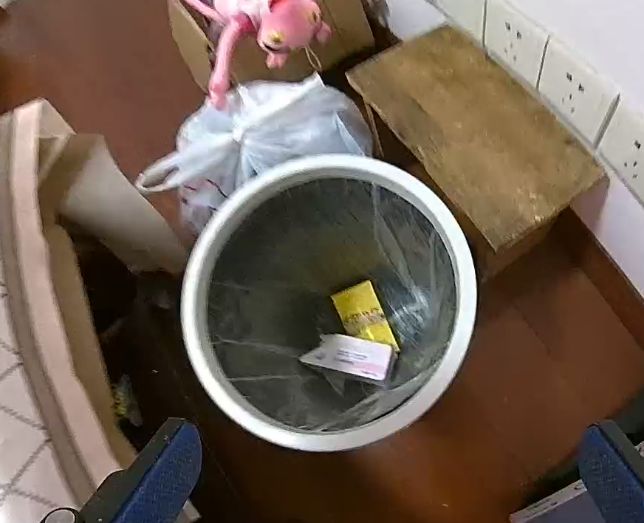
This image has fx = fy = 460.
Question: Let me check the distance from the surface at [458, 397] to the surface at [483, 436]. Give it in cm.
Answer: 6.3cm

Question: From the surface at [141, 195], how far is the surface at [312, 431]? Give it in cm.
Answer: 44.6cm

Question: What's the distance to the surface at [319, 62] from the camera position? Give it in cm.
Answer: 66.1cm

